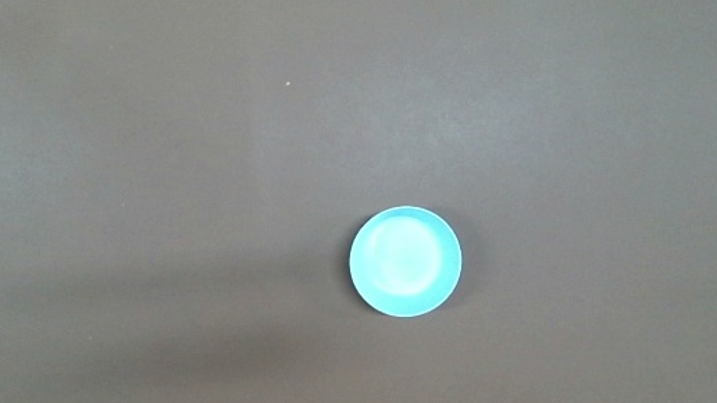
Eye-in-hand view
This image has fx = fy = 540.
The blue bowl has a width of 12.1 cm.
